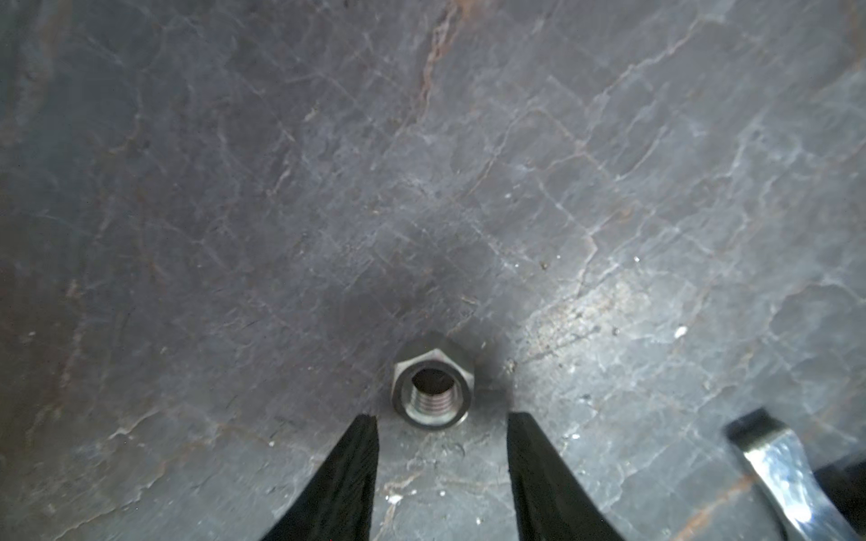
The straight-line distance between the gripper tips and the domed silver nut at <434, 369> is 0.02m.
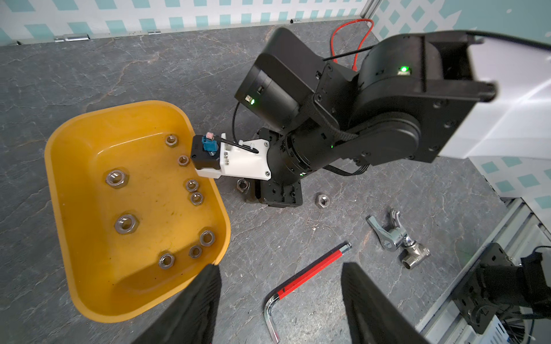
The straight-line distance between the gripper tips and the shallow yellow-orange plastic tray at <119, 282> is 0.27m.
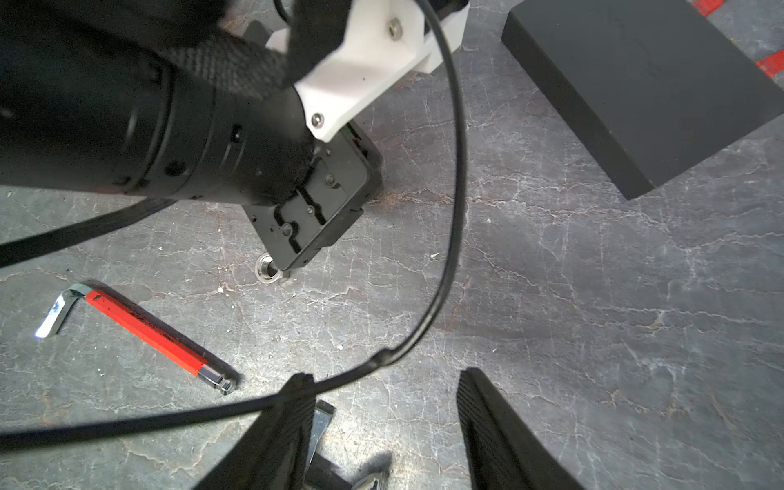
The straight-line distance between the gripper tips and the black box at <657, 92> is 0.25m.
